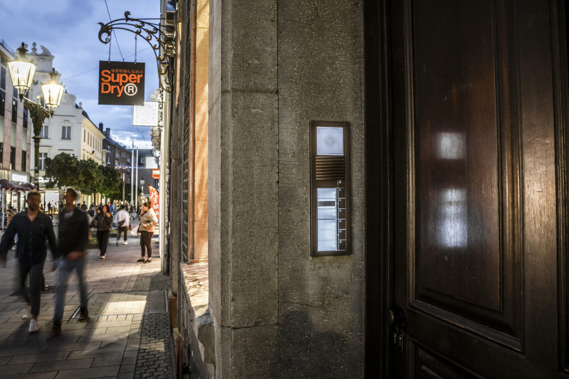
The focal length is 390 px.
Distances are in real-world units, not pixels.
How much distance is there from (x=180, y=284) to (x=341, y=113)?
371 centimetres

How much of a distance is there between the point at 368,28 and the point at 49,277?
37.0 ft

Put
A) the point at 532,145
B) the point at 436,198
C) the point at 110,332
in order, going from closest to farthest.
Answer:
the point at 532,145 < the point at 436,198 < the point at 110,332

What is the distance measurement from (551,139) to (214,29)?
1791 mm

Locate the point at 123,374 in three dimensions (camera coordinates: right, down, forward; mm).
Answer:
(-1964, 2249, 4763)

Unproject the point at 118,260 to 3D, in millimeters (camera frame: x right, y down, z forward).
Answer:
(-5700, 2443, 13369)

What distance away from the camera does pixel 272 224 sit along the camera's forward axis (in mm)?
2065

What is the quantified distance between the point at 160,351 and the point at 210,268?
3972 millimetres

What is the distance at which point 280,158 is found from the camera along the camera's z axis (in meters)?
2.09

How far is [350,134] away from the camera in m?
2.20

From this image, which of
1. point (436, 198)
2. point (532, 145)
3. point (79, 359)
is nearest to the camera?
point (532, 145)

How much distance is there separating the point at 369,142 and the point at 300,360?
4.05ft

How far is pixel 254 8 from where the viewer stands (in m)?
2.06

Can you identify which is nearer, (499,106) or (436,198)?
(499,106)

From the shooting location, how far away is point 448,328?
1.63m

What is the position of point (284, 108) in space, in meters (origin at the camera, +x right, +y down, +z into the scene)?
(0.00, -0.44, 2.11)

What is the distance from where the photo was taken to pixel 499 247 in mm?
1429

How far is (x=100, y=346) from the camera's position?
5.61 metres

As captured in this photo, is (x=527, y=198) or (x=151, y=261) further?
(x=151, y=261)

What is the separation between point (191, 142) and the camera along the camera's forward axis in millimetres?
4191

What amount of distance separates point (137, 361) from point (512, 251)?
5.16 m

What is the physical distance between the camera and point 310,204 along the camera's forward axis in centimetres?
214

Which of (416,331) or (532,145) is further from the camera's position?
(416,331)
